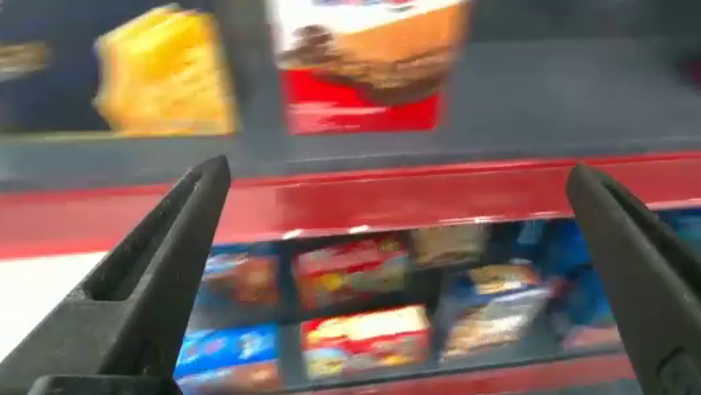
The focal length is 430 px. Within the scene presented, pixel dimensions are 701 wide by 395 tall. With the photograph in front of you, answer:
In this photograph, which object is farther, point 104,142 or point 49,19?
point 104,142

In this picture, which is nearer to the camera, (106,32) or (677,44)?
(106,32)

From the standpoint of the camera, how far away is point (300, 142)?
28.3 cm

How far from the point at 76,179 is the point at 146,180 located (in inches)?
1.59

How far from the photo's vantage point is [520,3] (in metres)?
0.428

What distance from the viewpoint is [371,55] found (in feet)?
0.815

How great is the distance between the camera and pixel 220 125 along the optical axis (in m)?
0.281

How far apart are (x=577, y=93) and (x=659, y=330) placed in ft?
0.948

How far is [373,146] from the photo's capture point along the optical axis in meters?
0.280

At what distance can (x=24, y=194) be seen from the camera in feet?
0.824

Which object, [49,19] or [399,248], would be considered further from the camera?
[399,248]

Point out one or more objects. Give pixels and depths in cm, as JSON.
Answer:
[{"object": "wafer box", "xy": [370, 35], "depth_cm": 24.0}]

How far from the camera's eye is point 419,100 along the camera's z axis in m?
0.273

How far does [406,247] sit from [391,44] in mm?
401

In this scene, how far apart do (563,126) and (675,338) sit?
0.821 feet

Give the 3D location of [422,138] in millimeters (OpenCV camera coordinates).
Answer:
(48, -39, 286)

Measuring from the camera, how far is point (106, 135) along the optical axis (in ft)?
0.919

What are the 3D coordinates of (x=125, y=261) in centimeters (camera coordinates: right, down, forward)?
(-4.5, 1.3, 8.8)
